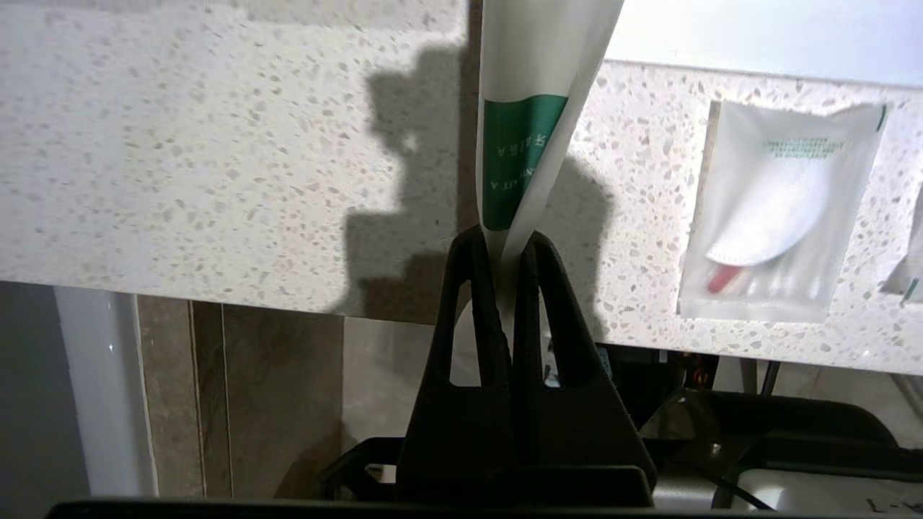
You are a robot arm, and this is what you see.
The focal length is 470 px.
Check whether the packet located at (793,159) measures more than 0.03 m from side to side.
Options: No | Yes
Yes
